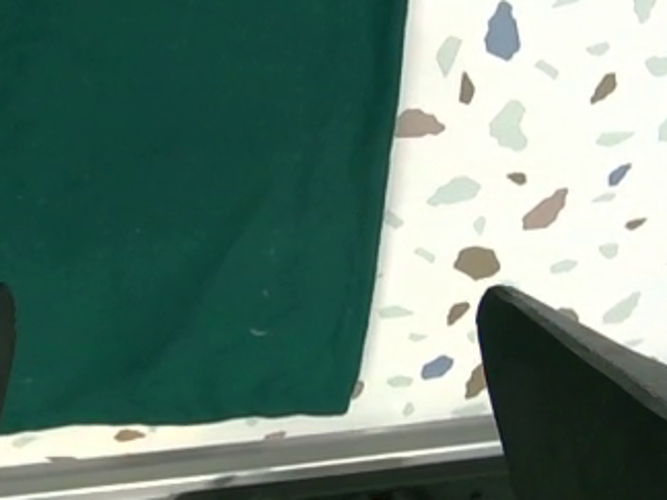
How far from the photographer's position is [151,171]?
0.926ft

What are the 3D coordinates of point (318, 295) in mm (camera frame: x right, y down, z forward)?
(-7, 18, 331)

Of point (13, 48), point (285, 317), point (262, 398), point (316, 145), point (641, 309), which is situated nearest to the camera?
point (13, 48)

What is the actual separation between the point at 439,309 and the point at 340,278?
52mm

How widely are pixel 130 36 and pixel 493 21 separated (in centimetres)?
12.4

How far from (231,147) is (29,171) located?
7.1cm

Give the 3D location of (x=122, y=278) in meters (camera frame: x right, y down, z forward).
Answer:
(-0.081, 0.011, 0.304)

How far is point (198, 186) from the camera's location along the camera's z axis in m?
0.290

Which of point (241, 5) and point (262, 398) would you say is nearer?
point (241, 5)

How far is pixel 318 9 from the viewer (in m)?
0.263

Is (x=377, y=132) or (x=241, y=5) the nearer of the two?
(x=241, y=5)

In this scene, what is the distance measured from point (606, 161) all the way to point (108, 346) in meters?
0.211

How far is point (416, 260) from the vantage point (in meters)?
0.337

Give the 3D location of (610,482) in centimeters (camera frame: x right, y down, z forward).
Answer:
(3.3, 2.8, 10.1)

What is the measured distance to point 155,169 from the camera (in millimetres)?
282

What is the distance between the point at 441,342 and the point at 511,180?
0.274ft

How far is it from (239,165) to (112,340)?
92mm

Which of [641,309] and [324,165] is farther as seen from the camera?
[641,309]

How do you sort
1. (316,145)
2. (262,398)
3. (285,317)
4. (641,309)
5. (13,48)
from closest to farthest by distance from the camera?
(13,48) < (316,145) < (285,317) < (262,398) < (641,309)

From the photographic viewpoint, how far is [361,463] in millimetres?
400

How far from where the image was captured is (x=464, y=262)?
343mm

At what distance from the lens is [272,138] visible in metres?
0.286

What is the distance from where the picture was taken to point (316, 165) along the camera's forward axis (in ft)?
0.972
